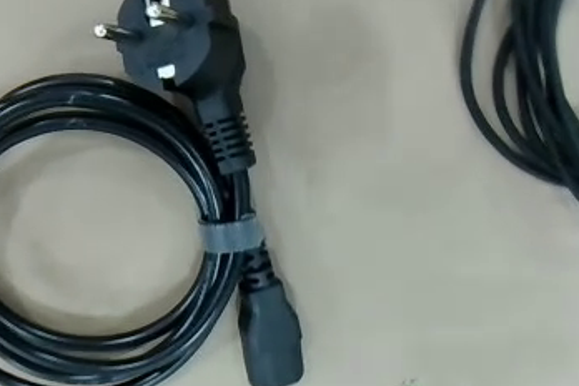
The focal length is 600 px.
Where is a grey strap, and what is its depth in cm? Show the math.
Location: (240, 235)
Opposite edges: (204, 240), (261, 230)
Size in the image = sqrt((261 - 204)^2 + (240 - 230)^2) = 58 px
True size ≈ 2.0 cm
Distance from the camera = focal length * true size / size in the image = 600 * 2.0 / 58 = 20.7 cm
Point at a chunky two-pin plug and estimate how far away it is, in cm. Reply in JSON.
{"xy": [177, 39], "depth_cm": 17.2}
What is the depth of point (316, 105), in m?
0.216
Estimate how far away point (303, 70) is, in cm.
21.2
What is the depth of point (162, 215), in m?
0.226
